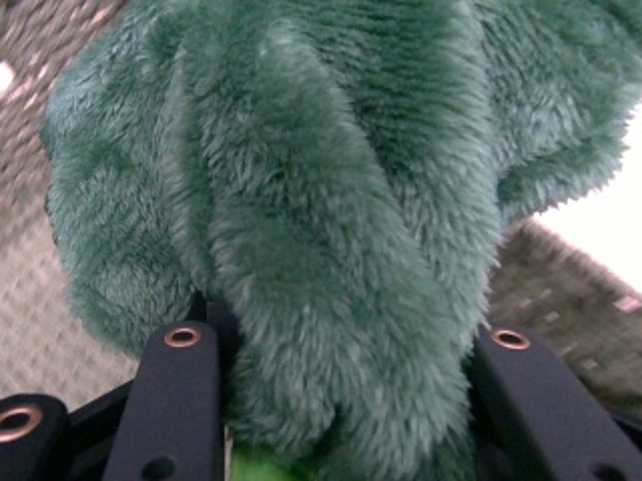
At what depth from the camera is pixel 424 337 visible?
2.80 inches

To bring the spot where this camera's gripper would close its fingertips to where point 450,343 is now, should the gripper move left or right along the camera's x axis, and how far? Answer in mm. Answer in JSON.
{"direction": "right", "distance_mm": 22}

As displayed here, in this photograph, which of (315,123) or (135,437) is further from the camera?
(315,123)

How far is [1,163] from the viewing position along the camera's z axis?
284mm

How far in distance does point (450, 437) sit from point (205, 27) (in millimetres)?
87

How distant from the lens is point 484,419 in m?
0.072

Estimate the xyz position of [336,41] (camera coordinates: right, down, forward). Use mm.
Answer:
(3, -37, 80)

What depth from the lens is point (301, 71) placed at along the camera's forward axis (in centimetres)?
7.8

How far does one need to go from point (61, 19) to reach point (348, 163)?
0.272 m

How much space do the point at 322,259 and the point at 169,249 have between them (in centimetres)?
3.5

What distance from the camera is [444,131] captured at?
7.7 cm

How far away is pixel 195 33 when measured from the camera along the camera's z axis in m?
0.086

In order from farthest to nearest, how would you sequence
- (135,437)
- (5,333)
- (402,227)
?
(5,333), (402,227), (135,437)

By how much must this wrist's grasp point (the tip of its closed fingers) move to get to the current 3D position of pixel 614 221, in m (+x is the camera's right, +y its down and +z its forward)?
(0.177, -0.019, 0.164)

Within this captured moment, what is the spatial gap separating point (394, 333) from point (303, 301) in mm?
15

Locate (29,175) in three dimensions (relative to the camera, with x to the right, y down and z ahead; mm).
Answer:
(-217, -49, 304)

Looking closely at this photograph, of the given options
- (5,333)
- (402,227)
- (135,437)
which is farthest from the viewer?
(5,333)

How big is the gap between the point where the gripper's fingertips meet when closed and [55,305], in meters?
0.242

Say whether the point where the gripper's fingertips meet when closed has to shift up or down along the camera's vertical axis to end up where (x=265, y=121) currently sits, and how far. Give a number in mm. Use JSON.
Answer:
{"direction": "up", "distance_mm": 29}

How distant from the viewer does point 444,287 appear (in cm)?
7.6

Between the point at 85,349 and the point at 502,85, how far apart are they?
0.274 meters

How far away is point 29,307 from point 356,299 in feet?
0.945

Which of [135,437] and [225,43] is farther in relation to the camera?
[225,43]

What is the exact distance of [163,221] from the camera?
8.9 centimetres

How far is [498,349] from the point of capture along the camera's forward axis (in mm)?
75

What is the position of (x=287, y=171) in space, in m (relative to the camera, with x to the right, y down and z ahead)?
(-0.006, -0.012, 0.078)

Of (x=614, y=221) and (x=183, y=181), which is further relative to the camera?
(x=614, y=221)
